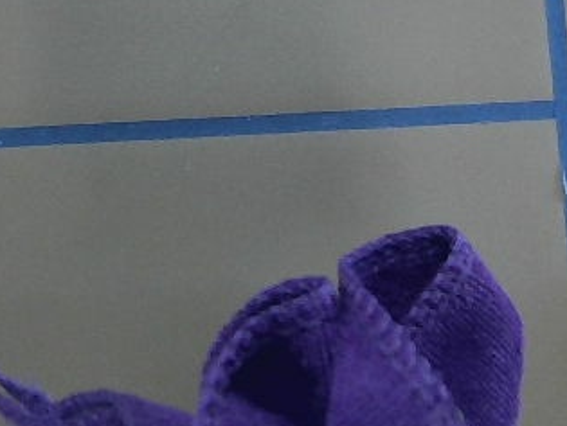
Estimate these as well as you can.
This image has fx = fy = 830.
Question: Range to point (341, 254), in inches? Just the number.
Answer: 16.8

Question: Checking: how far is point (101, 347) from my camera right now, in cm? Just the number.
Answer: 41.7

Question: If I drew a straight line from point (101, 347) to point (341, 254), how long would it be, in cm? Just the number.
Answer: 12.8

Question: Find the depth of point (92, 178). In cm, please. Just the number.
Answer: 42.1

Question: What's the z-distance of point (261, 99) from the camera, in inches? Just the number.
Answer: 16.8

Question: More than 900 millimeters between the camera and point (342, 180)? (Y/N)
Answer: N.

